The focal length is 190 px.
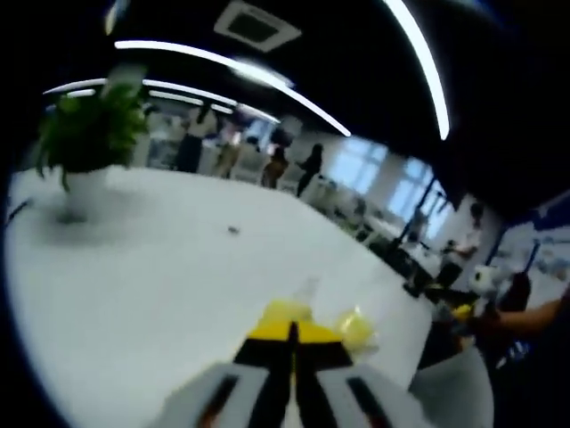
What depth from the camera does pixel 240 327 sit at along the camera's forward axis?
0.857 ft

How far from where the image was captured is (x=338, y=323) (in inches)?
12.59

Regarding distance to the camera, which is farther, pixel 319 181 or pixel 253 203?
pixel 319 181

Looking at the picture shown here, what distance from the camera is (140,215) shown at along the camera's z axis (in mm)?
368

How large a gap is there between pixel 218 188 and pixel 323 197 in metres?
3.98

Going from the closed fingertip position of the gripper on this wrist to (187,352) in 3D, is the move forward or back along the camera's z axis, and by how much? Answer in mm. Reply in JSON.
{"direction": "forward", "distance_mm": 56}

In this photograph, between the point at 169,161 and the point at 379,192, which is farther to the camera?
the point at 379,192

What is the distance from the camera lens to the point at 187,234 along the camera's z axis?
0.41 metres

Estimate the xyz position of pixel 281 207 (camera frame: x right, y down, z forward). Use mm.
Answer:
(-62, -127, 951)

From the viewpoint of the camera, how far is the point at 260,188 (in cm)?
113.3

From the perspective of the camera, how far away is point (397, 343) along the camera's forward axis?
0.35 metres

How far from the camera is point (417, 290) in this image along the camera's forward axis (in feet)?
2.14

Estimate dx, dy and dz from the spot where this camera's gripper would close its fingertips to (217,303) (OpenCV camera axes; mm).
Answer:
(-128, 71, 160)

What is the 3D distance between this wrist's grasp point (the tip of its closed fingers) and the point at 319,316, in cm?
27.4

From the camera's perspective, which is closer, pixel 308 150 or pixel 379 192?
pixel 379 192

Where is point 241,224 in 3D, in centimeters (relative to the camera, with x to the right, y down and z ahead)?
(-16.9, -2.6, 59.0)

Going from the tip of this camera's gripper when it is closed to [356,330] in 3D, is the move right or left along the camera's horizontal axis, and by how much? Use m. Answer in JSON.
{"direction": "right", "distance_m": 0.120}

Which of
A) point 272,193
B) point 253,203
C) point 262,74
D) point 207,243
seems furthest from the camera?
point 262,74

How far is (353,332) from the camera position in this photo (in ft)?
0.97

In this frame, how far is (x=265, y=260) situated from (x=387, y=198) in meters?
4.44

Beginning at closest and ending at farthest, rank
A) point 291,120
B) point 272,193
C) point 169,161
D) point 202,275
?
point 202,275 < point 272,193 < point 169,161 < point 291,120

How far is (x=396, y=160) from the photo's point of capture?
394.8cm

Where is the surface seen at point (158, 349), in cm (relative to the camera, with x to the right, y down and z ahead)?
(-17.7, 15.3, 15.7)

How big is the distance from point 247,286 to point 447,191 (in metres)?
1.08

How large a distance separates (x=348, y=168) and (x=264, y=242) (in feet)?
15.99

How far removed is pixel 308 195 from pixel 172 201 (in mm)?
4277

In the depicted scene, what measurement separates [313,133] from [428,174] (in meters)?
3.80
